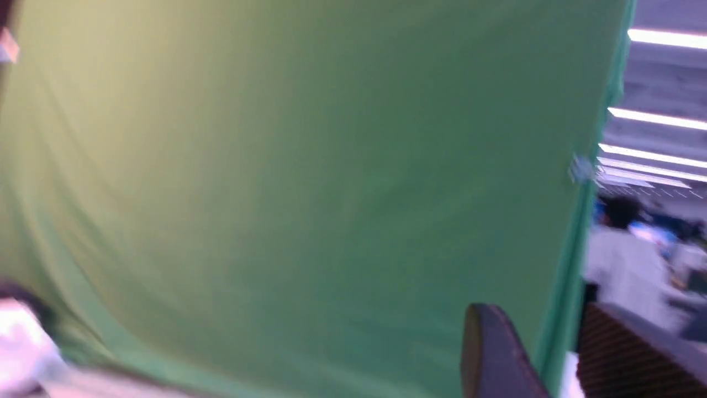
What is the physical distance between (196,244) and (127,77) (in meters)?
0.295

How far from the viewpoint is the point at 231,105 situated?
2.543ft

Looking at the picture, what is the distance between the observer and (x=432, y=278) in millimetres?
714

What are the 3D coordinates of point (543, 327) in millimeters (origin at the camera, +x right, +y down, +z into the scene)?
(230, 152, 641)

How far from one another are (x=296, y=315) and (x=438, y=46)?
0.441 meters

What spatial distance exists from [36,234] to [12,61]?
297mm

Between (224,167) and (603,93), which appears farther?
(224,167)

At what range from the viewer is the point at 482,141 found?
684 millimetres

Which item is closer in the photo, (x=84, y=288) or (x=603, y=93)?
(x=603, y=93)

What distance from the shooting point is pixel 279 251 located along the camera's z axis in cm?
76.5

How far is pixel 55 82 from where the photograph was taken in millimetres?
836

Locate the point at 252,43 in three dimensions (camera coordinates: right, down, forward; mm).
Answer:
(-168, -249, 761)

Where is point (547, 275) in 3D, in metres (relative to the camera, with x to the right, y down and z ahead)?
(0.242, 0.089, 0.664)

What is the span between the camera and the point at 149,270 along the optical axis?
0.813 m

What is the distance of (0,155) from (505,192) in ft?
2.715

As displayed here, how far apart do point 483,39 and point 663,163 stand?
14.171 ft

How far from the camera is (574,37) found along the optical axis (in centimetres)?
64.4

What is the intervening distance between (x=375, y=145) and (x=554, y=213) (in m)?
0.259

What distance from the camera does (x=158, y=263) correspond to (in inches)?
31.94

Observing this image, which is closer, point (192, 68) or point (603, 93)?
point (603, 93)

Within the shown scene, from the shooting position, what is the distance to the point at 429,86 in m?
0.692
